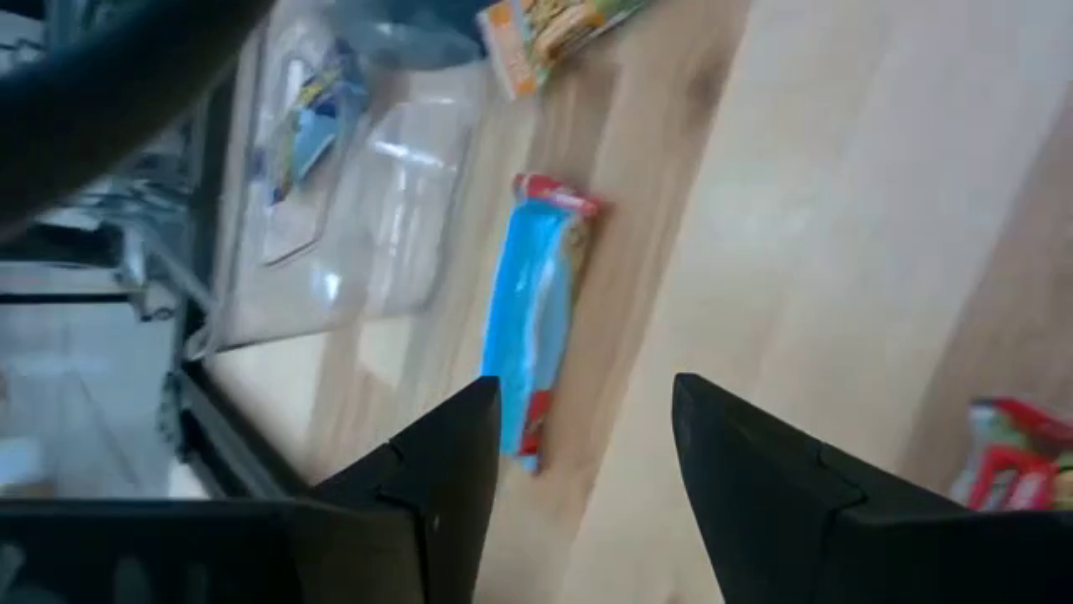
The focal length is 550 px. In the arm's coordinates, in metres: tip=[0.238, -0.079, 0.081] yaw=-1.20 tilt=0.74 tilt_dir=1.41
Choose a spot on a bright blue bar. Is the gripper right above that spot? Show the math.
Bright blue bar: pixel (535, 319)
Where the gripper would land: (741, 363)
Offset right in the picture: about -0.076 m
Offset up in the picture: about 0.014 m
Picture right, in the arm's axes = (cos(yaw), sin(yaw)) = (cos(-1.20), sin(-1.20)) = (0.362, -0.932)
Picture up, in the arm's axes = (-sin(yaw), cos(yaw)) = (0.932, 0.362)
Move = offset right * picture right + offset up * picture up = -0.076 * (0.362, -0.932) + 0.014 * (0.932, 0.362) = (-0.014, 0.076) m
New position = tip + move = (0.238, -0.079) + (-0.014, 0.076) = (0.224, -0.003) m
Distance to move = sqrt((-0.014)^2 + 0.076^2) = 0.077 m
Lined up (within 0.02 m)? 0.077 >= 0.02, so no
